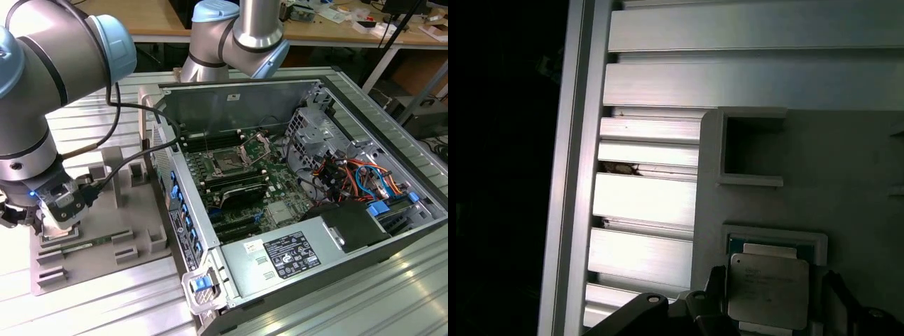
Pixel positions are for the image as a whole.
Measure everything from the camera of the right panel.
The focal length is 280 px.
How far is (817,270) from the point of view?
146mm

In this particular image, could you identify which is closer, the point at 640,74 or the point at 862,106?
the point at 862,106

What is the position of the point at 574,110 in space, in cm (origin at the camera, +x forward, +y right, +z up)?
(19.4, -7.3, 4.0)

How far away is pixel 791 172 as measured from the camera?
151mm

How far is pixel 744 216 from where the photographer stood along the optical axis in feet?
0.531

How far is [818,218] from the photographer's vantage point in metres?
0.145

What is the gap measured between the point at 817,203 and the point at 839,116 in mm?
47

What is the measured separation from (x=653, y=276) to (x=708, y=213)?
2.19 inches

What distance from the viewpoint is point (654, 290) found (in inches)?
7.04

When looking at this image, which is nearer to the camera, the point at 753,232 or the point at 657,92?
the point at 753,232

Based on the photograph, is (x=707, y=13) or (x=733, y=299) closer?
(x=733, y=299)

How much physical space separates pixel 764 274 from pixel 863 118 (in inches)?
3.75

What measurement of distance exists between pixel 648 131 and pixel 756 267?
0.106 m

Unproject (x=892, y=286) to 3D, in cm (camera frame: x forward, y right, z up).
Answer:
(13.2, 10.2, -5.7)

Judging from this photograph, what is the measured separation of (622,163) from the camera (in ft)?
0.638

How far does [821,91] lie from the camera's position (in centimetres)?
16.0

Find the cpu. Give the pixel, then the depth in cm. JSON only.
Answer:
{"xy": [768, 291], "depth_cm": 14.7}

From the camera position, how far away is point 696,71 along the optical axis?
7.18 inches
